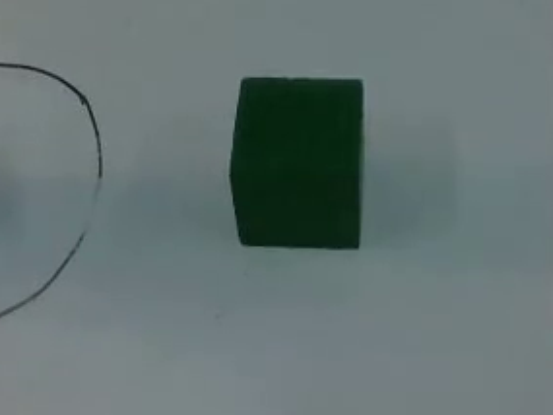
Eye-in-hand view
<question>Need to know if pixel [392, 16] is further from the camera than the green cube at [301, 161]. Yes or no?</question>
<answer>yes</answer>
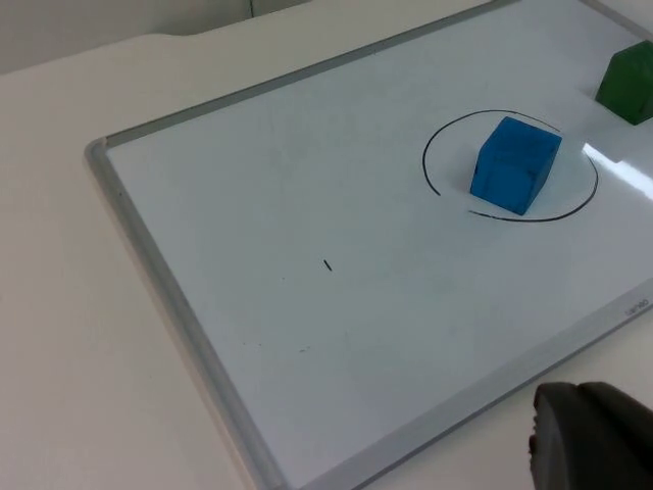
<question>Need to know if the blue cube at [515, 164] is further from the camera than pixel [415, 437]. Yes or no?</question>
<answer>yes</answer>
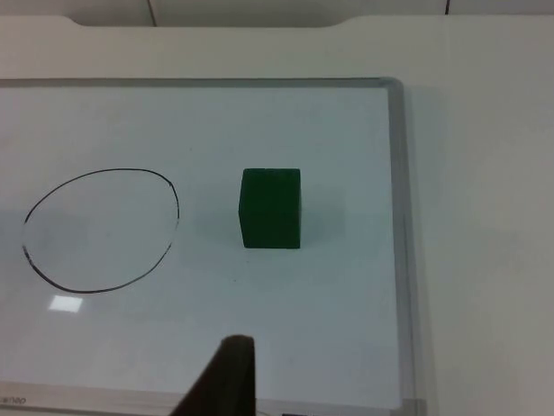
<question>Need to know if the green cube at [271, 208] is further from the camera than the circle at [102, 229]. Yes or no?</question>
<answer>no</answer>
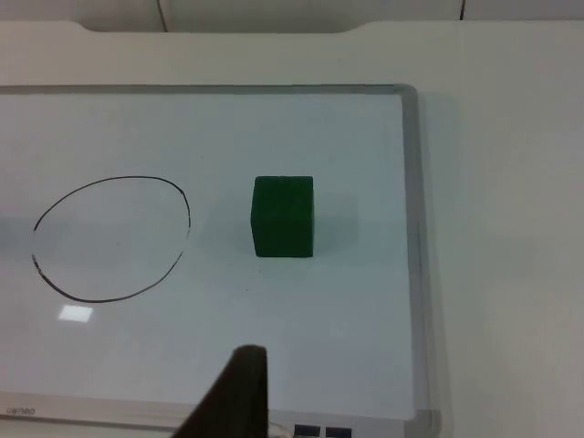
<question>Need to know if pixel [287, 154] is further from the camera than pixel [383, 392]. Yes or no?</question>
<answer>yes</answer>
